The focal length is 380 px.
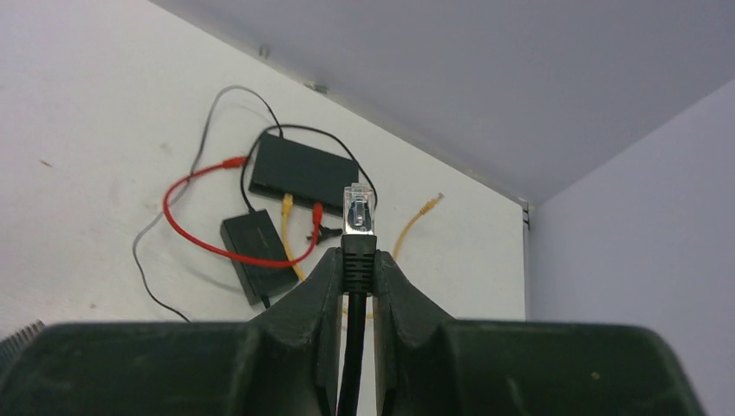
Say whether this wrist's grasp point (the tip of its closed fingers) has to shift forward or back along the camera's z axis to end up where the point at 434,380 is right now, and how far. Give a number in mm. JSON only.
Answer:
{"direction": "back", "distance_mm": 109}

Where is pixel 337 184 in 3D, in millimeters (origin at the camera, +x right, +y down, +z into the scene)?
(-41, -35, 567)

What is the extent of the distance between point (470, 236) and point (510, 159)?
7.22 inches

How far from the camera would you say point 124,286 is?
40.4cm

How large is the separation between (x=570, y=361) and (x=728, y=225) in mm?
596

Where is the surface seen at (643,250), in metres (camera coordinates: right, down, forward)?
(0.401, 0.061, 0.534)

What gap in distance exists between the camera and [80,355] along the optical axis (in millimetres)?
31

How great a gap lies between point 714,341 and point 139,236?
661 millimetres

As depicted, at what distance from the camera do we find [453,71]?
2.066 ft

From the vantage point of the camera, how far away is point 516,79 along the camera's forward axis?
2.005 ft

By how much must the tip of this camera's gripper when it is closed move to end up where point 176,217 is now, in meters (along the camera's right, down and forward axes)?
(-0.232, -0.005, 0.318)

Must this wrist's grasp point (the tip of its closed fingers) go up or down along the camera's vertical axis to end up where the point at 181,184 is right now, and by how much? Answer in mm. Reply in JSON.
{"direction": "up", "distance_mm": 49}

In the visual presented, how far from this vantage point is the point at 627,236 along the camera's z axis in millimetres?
568

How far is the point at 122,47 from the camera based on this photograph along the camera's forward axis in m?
0.562

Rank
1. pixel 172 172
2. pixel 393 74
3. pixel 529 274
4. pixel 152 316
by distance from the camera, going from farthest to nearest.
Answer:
pixel 529 274, pixel 393 74, pixel 172 172, pixel 152 316

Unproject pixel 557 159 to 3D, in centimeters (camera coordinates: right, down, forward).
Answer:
(36.4, -9.1, 70.5)

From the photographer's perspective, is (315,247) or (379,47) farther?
(379,47)

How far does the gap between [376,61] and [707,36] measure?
1.525ft

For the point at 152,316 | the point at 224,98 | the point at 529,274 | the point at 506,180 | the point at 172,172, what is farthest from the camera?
the point at 506,180

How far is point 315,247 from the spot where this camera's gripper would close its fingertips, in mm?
384

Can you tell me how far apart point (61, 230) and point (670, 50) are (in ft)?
2.638

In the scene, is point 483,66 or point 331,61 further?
point 331,61

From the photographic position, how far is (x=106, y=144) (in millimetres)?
475

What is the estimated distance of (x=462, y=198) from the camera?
725 mm

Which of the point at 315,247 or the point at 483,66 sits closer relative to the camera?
the point at 315,247

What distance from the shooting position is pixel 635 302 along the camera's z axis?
1.672 ft

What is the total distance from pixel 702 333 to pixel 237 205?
0.585 meters
